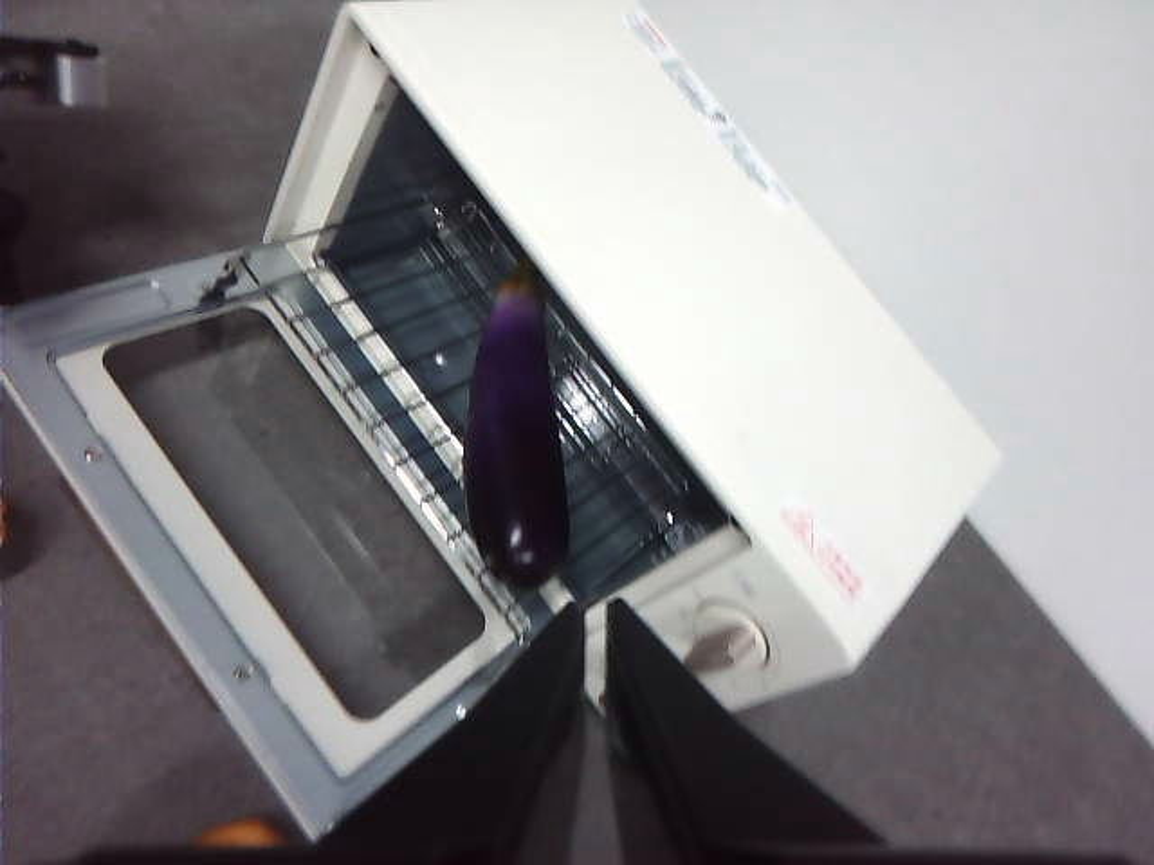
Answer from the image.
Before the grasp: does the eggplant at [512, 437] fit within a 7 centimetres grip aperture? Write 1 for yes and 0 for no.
1
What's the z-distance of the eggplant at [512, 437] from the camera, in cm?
40.2 centimetres.
